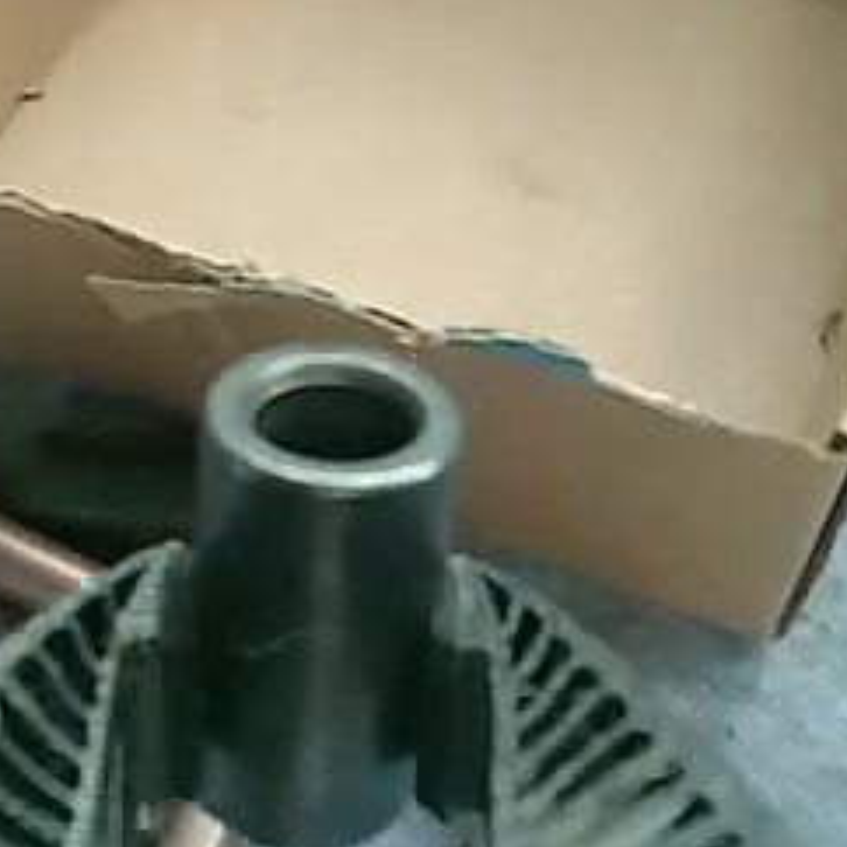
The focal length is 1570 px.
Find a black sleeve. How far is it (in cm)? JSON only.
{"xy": [316, 586], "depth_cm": 10.7}
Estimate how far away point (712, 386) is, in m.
0.245
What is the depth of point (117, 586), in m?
0.117
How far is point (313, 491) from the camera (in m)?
0.104
